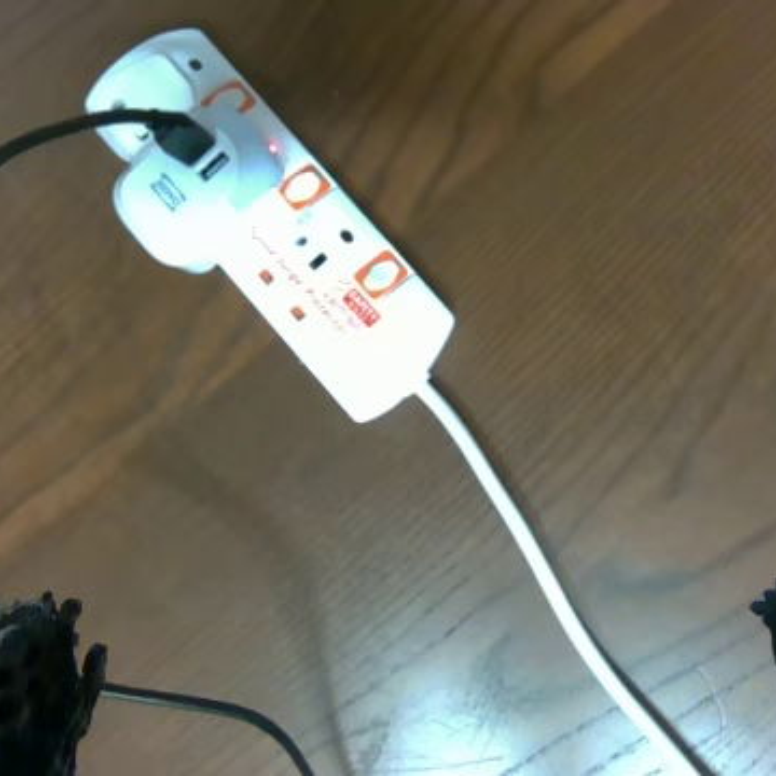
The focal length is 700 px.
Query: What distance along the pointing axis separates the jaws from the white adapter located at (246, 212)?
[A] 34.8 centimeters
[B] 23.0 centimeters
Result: B
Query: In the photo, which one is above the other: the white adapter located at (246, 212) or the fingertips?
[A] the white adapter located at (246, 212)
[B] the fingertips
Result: A
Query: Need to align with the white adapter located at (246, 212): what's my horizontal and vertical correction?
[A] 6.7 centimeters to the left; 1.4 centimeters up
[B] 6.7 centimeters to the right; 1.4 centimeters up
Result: A
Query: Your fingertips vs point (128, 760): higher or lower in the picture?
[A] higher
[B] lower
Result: A
